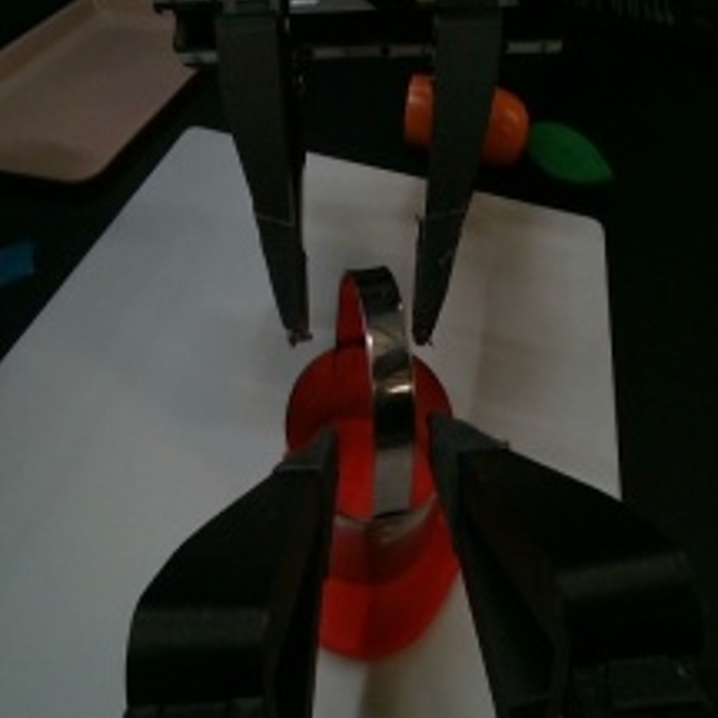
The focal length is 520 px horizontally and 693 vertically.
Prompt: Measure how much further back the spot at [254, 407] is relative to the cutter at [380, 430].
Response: Something like 8.3 cm.

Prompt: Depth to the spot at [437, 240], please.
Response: 17.7 cm.

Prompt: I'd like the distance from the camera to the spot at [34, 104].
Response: The camera is 36.7 cm from the spot at [34, 104].

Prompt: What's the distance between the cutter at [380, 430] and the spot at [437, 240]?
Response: Estimated: 6.1 cm.

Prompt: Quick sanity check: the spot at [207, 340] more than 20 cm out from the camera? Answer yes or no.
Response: Yes.

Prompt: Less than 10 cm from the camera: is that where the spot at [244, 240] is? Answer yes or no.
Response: No.

